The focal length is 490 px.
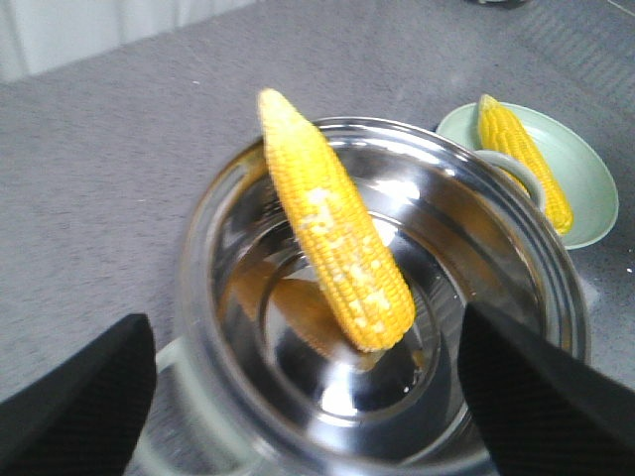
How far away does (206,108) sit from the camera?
20.28 inches

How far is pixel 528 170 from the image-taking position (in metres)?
0.359

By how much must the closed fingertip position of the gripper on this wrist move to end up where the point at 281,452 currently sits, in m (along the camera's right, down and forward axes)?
(-0.011, 0.073, 0.096)

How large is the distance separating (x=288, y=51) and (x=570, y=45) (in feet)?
1.345

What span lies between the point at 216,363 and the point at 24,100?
384mm

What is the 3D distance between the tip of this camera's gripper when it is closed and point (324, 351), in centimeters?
24.2

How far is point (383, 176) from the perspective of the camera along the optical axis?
37.3 centimetres

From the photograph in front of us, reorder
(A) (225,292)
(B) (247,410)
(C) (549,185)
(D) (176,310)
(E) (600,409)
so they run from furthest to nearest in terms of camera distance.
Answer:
(C) (549,185), (A) (225,292), (D) (176,310), (B) (247,410), (E) (600,409)

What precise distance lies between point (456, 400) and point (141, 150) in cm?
34.7

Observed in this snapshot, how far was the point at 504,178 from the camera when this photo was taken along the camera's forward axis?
336mm

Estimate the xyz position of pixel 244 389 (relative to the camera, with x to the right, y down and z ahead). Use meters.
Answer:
(-0.028, 0.078, 0.223)

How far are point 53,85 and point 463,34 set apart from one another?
51.7cm

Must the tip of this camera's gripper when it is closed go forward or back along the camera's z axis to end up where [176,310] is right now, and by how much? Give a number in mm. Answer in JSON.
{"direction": "forward", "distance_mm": 136}

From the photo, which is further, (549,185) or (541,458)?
(549,185)

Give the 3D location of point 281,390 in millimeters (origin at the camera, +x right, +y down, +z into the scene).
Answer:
(-17, 116, 329)

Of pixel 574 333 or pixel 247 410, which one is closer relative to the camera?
pixel 247 410

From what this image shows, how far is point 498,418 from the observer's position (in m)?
0.101

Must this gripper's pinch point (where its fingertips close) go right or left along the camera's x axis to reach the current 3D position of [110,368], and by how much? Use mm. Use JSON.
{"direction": "left", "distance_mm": 37}

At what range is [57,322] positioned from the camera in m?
0.355

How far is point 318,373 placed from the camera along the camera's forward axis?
1.127 ft

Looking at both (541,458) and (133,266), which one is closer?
(541,458)

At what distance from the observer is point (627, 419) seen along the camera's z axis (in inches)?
2.76

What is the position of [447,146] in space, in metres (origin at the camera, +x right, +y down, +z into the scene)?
(0.102, -0.051, 0.353)

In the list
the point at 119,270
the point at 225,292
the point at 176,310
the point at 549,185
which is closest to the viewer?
the point at 176,310

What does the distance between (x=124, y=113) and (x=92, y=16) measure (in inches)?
4.28

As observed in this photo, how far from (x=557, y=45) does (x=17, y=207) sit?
69.7cm

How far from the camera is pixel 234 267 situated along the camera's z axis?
1.080 ft
